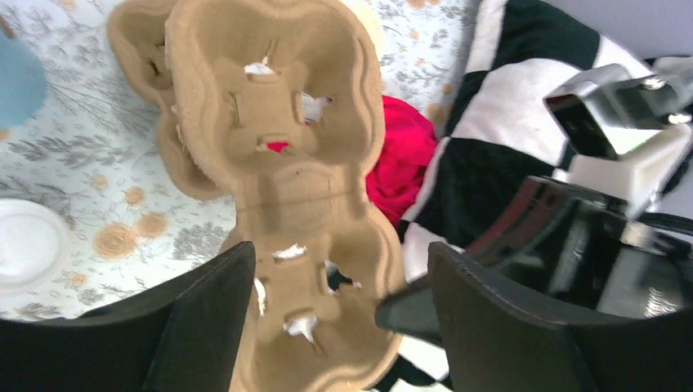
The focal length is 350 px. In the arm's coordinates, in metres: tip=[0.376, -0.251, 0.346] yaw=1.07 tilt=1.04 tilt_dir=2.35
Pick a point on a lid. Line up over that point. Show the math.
Lid: pixel (34, 232)
Where the gripper would land: (308, 241)
Error right in the picture ≈ -0.192 m
Error up in the picture ≈ 0.005 m
Picture right, in the arm's axes = (cos(yaw), sin(yaw)) = (cos(1.07), sin(1.07)) = (0.480, 0.877)
Picture up, in the arm's axes = (-sin(yaw), cos(yaw)) = (-0.877, 0.480)
Move = error right · picture right + error up · picture up = -0.192 · (0.480, 0.877) + 0.005 · (-0.877, 0.480) = (-0.097, -0.166) m
Target = tip + move = (0.376, -0.251) + (-0.097, -0.166) = (0.279, -0.417) m
Length of the move = √((-0.097)² + (-0.166)²) = 0.192 m
Lined up to begin with (within 0.02 m)? 0.192 ≥ 0.02, so no
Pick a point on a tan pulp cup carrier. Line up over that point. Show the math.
Tan pulp cup carrier: pixel (186, 42)
Where the gripper would land: (308, 241)
Error right in the picture ≈ -0.064 m
Error up in the picture ≈ 0.084 m
Picture right, in the arm's axes = (cos(yaw), sin(yaw)) = (cos(1.07), sin(1.07)) = (0.480, 0.877)
Picture up, in the arm's axes = (-sin(yaw), cos(yaw)) = (-0.877, 0.480)
Move = error right · picture right + error up · picture up = -0.064 · (0.480, 0.877) + 0.084 · (-0.877, 0.480) = (-0.104, -0.016) m
Target = tip + move = (0.376, -0.251) + (-0.104, -0.016) = (0.272, -0.267) m
Length of the move = √((-0.104)² + (-0.016)²) = 0.105 m
Lined up to begin with (within 0.02 m)? 0.105 ≥ 0.02, so no
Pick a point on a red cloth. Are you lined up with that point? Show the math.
Red cloth: pixel (395, 177)
Where the gripper would land: (308, 241)
Error right in the picture ≈ 0.221 m
Error up in the picture ≈ 0.086 m
Picture right, in the arm's axes = (cos(yaw), sin(yaw)) = (cos(1.07), sin(1.07)) = (0.480, 0.877)
Picture up, in the arm's axes = (-sin(yaw), cos(yaw)) = (-0.877, 0.480)
Move = error right · picture right + error up · picture up = 0.221 · (0.480, 0.877) + 0.086 · (-0.877, 0.480) = (0.031, 0.235) m
Target = tip + move = (0.376, -0.251) + (0.031, 0.235) = (0.407, -0.016) m
Length of the move = √(0.031² + 0.235²) = 0.237 m
Lined up (within 0.02 m)? 0.237 ≥ 0.02, so no
